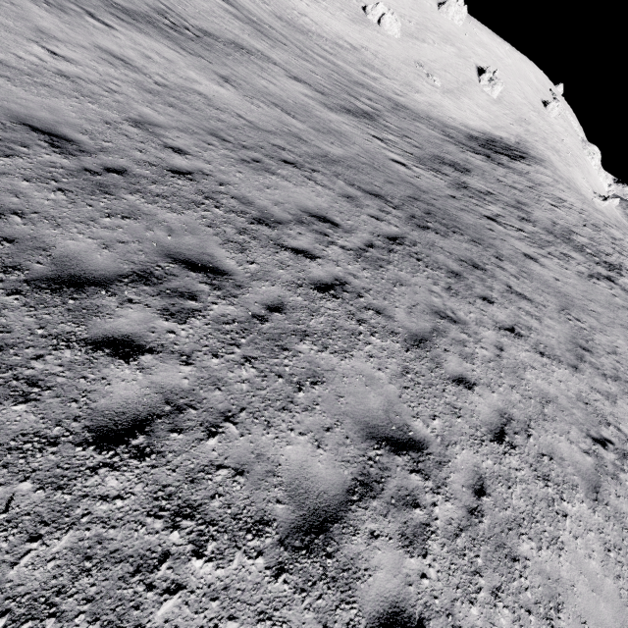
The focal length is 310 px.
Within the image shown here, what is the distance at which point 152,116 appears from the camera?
8117 mm

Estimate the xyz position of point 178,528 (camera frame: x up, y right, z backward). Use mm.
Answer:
(-1910, -1211, -2797)

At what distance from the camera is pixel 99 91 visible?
7770mm

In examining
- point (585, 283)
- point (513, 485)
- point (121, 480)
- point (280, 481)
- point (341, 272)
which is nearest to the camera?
point (121, 480)

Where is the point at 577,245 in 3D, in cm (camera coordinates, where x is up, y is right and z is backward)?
(442, 1707, -2034)

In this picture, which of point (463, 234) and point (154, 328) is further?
point (463, 234)

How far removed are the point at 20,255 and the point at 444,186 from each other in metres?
17.6

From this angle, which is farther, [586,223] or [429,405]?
[586,223]

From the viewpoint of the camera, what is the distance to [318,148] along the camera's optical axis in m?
12.3

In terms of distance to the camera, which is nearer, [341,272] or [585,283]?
[341,272]

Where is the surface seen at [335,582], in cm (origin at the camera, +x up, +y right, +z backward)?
(-262, 21, -306)

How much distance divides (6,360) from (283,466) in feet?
9.87

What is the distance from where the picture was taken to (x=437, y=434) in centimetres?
493

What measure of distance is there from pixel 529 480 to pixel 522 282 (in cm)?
860

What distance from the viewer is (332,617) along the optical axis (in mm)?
2877

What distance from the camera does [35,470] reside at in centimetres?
266

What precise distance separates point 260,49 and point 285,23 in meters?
22.7

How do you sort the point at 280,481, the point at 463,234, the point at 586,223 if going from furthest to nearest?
the point at 586,223
the point at 463,234
the point at 280,481

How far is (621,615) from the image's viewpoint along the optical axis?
4336 mm

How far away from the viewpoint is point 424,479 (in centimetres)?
430

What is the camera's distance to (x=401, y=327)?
6445mm

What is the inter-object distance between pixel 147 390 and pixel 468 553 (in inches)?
171

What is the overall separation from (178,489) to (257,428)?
1013mm
